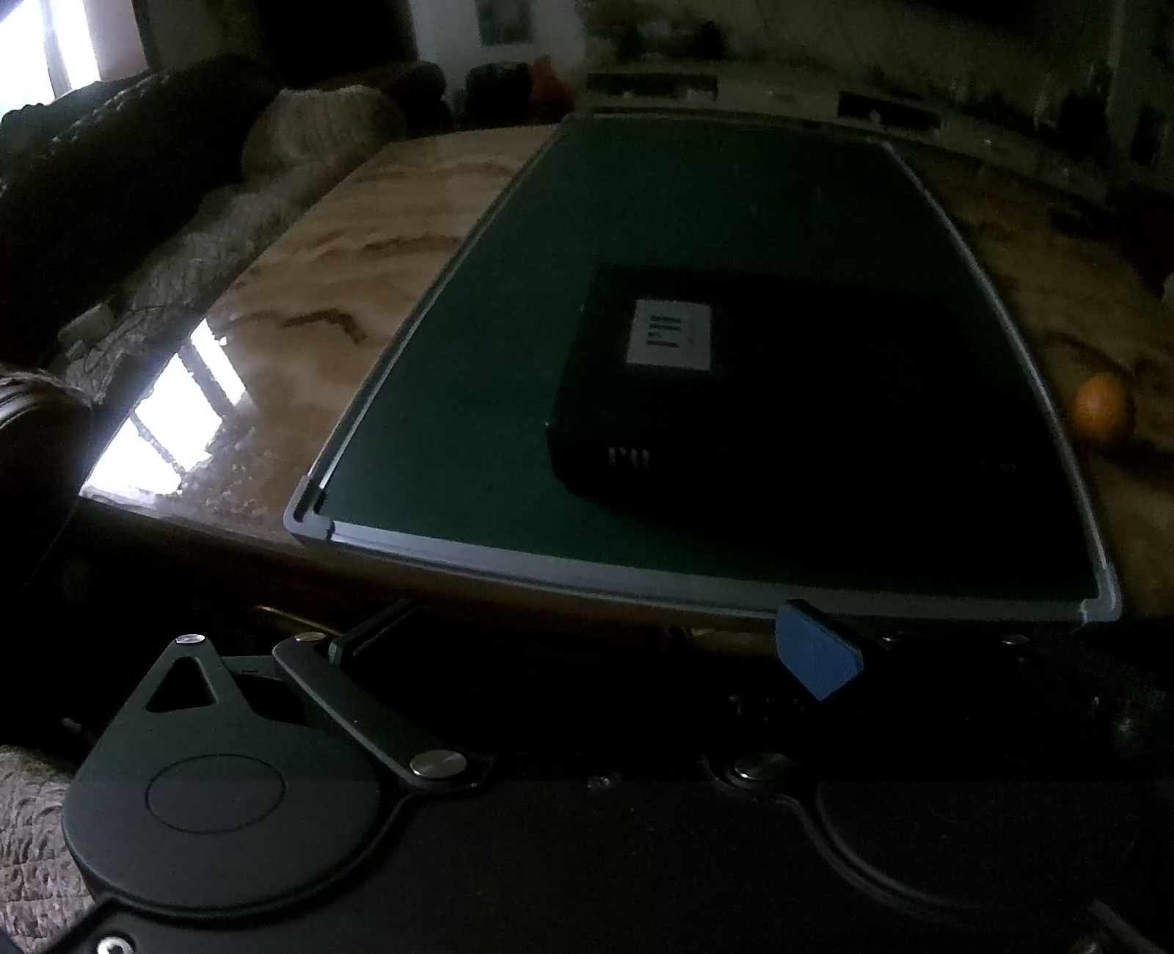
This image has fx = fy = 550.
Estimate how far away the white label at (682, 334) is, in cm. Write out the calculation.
Actual size ≈ 4.9 cm
Opposite edges: (631, 330), (710, 337)
Apparent size = √((710 - 631)² + (337 - 330)²) = 79 px
Distance = focal length · actual size / apparent size = 550 · 4.9 / 79 = 34.1 cm
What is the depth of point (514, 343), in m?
0.42
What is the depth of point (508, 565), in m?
0.30
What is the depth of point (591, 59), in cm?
166.7
